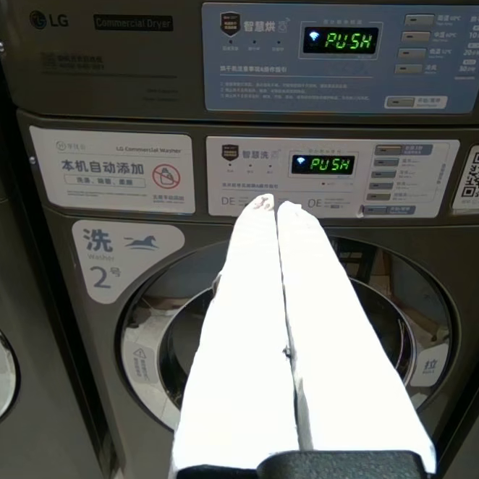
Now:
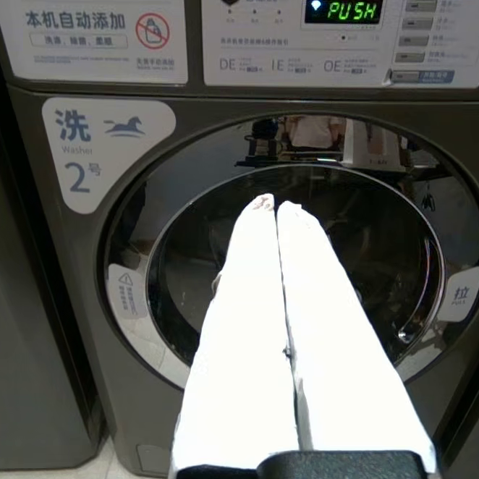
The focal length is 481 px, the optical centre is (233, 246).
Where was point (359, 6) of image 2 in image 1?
[335, 161]
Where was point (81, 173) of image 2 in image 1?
[103, 274]
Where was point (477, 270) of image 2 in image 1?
[444, 346]
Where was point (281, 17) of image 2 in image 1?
[271, 169]
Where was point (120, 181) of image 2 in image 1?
[136, 280]
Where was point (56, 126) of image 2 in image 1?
[83, 240]
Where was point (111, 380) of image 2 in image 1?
[124, 429]
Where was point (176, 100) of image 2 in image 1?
[185, 225]
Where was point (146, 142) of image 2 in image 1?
[159, 254]
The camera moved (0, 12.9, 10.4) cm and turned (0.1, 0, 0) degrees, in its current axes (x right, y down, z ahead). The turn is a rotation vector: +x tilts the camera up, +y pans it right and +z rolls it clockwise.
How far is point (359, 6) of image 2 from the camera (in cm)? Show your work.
Same point in image 1: (335, 161)
Lens distortion: small
With the camera's turn undone = (335, 161) rotated by (-0.1, 0, 0) degrees = (335, 162)
Shift in y = 162 - 6 = 156 px
Pixels from centre = 162 - 246 = -84 px
Depth = (focal length × move down - pixels from centre × move ahead) / shift = (481 × 12.9 - (-84) × 10.4) / 156 = (6204.9 - (-873.6)) / 156 = 7078.5 / 156 = 45.4 cm
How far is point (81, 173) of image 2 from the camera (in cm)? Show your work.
Same point in image 1: (103, 274)
Lens distortion: small
With the camera's turn undone = (103, 274) rotated by (-0.1, 0, 0) degrees = (103, 275)
Shift in y = 275 - 173 = 102 px
Pixels from centre = 275 - 246 = 29 px
Depth = (focal length × move down - pixels from centre × move ahead) / shift = (481 × 12.9 - 29 × 10.4) / 102 = (6204.9 - 301.6) / 102 = 5903.3 / 102 = 57.9 cm
